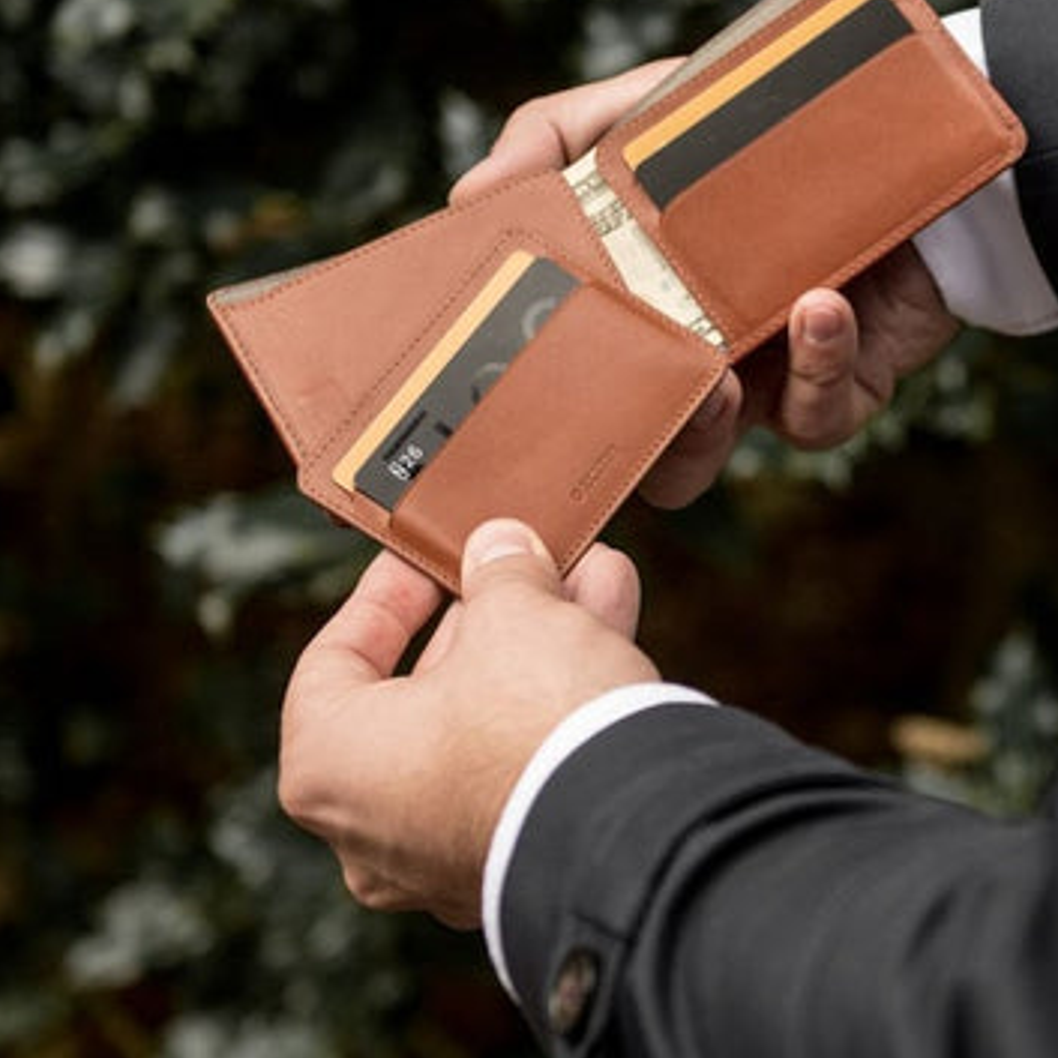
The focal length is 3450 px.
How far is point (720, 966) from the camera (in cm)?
70.0
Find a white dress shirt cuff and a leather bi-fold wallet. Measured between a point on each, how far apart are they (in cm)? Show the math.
White dress shirt cuff: at (990, 244), depth: about 99.2 cm
Leather bi-fold wallet: at (618, 271), depth: about 95.5 cm
Offset across the image: about 10.3 cm
Depth offset = 99.2 - 95.5 = 3.7 cm
Total distance = sqrt(offset across the image^2 + depth offset^2) = sqrt(10.3^2 + 3.7^2) = 10.9 cm
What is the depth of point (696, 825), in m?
0.719
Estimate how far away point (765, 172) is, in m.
0.942
